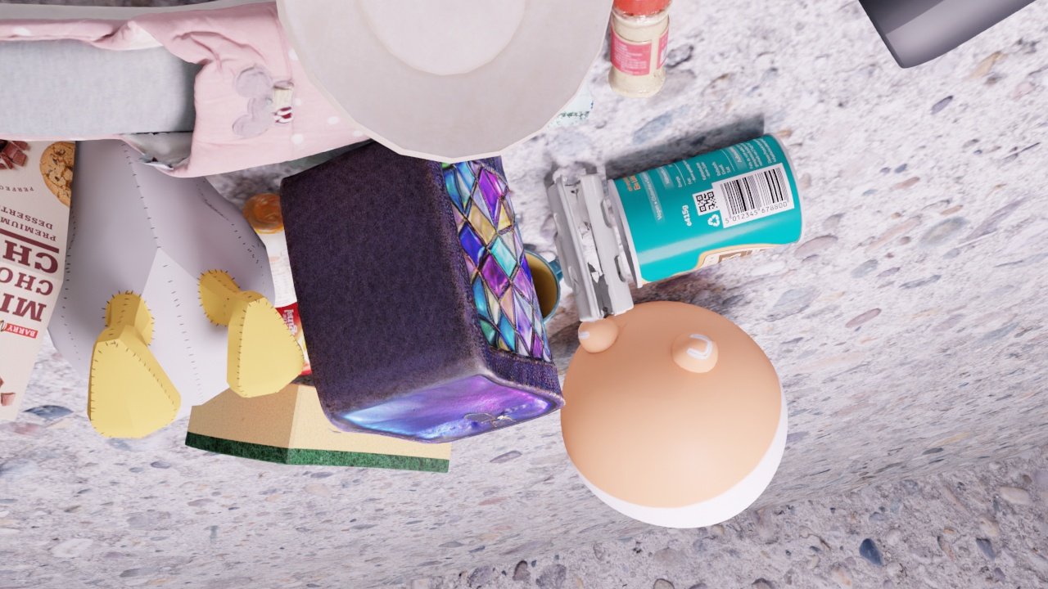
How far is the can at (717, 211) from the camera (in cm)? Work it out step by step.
Opposite edges: (621, 234), (795, 183)
Actual span across the view ≈ 16.0 cm
Span in the image = √((795 - 621)² + (234 - 183)²) = 181 px
Focal length ≈ 750 px
Distance = focal length × actual span / span in the image = 750 × 16.0 / 181 = 66.3 cm
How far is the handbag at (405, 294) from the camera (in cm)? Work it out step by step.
Opposite edges: (374, 143), (452, 441)
Actual span across the view ≈ 22.7 cm
Span in the image = √((452 - 374)² + (441 - 143)²) = 308 px
Distance = focal length × actual span / span in the image = 750 × 22.7 / 308 = 55.3 cm
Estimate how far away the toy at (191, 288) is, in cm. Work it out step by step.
Opposite edges: (118, 141), (118, 437)
Actual span across the view ≈ 20.7 cm
Span in the image = 437 - 141 = 296 px
Distance = focal length × actual span / span in the image = 750 × 20.7 / 296 = 52.4 cm
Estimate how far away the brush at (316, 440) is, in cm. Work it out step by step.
Opposite edges: (187, 428), (450, 446)
Actual span across the view ≈ 29.8 cm
Span in the image = √((450 - 187)² + (446 - 428)²) = 264 px
Distance = focal length × actual span / span in the image = 750 × 29.8 / 264 = 84.7 cm
